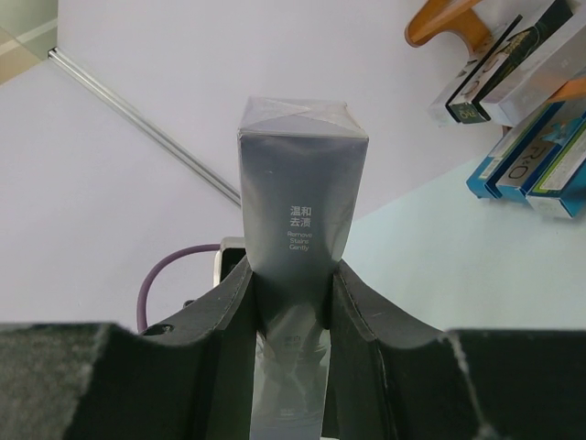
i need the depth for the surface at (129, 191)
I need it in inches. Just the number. 37.7
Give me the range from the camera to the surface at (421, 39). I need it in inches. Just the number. 21.4
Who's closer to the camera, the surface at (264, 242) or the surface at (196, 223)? surface at (264, 242)
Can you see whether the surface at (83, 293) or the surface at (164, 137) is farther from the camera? surface at (164, 137)
